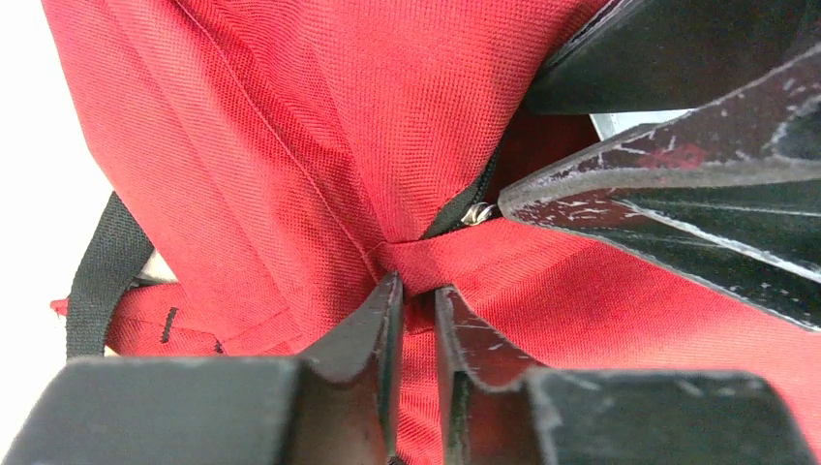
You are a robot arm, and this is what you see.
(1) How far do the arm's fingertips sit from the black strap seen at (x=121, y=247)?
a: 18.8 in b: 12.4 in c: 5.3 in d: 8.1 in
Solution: c
